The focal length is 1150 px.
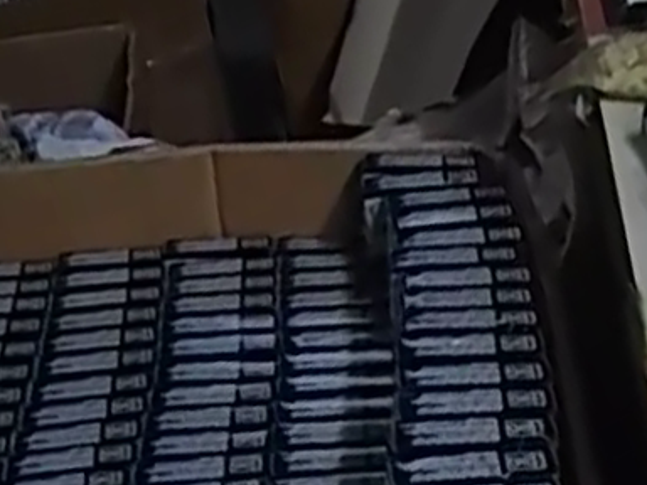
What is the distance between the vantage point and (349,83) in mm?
1418

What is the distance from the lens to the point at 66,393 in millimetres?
667

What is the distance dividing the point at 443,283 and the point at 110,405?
20.2cm

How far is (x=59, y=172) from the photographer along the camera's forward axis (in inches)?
29.09

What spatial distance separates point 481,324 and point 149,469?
7.48 inches

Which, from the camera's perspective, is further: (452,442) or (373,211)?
(373,211)

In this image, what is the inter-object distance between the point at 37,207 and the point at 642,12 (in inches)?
15.38

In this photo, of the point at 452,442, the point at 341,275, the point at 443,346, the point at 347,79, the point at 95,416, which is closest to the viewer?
the point at 452,442

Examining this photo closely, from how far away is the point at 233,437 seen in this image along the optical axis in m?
0.628

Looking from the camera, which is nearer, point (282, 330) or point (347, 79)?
point (282, 330)

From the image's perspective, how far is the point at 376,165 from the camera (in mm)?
725

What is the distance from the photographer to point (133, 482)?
59.8 centimetres

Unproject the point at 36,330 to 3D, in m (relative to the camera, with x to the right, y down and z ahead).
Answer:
(-0.178, 0.055, 0.711)

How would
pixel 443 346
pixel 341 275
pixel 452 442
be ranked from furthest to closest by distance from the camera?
pixel 341 275, pixel 443 346, pixel 452 442

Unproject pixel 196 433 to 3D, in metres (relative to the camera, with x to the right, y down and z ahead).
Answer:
(-0.070, 0.105, 0.631)

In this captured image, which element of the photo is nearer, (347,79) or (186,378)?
(186,378)

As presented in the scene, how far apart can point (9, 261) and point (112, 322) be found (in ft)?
0.320

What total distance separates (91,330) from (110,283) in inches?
1.87

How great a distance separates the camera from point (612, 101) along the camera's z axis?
0.600 metres

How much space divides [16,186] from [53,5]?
82.1cm

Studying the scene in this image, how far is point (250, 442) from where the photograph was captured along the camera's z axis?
62.4 cm

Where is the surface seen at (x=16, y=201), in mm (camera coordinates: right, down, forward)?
(-196, -26, 733)

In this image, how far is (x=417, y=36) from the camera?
4.194ft
